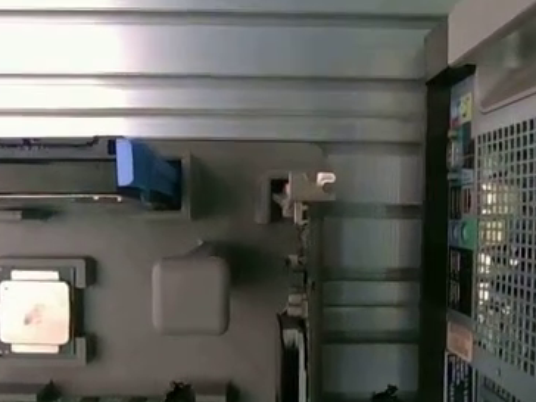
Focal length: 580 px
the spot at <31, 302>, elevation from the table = 2.3 cm
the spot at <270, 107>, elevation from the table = 0.0 cm
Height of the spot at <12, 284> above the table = 2.3 cm
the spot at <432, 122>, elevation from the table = 1.7 cm
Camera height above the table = 36.5 cm
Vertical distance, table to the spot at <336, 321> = 0.0 cm
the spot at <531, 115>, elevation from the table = 11.6 cm
